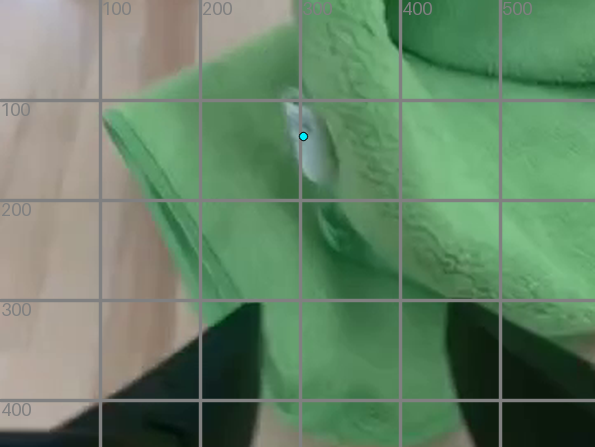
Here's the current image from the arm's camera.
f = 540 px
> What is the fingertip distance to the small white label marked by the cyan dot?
0.047 m, roughly.
